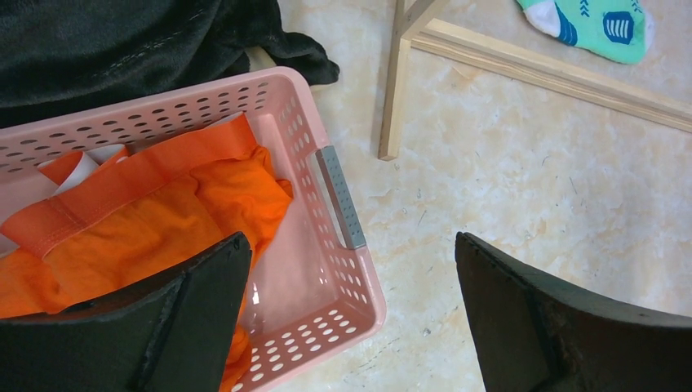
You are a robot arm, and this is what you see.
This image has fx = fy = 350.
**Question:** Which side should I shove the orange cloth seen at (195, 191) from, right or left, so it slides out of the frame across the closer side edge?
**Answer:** right

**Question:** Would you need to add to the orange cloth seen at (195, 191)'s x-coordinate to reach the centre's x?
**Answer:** yes

